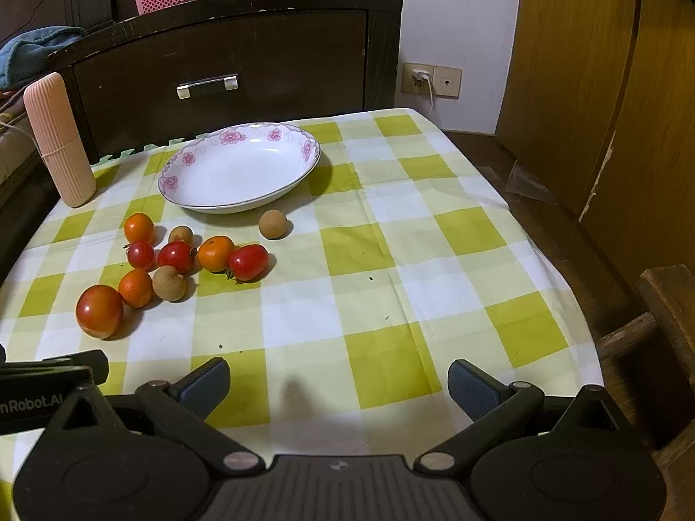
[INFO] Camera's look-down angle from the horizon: 47 deg
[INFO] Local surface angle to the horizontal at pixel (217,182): 4 deg
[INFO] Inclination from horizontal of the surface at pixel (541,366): 0 deg
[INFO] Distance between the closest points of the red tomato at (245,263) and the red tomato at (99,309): 3.5 in
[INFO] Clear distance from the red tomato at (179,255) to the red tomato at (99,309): 1.9 in
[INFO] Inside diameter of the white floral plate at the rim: 6.8 in
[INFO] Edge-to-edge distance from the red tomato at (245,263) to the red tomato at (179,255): 1.3 in
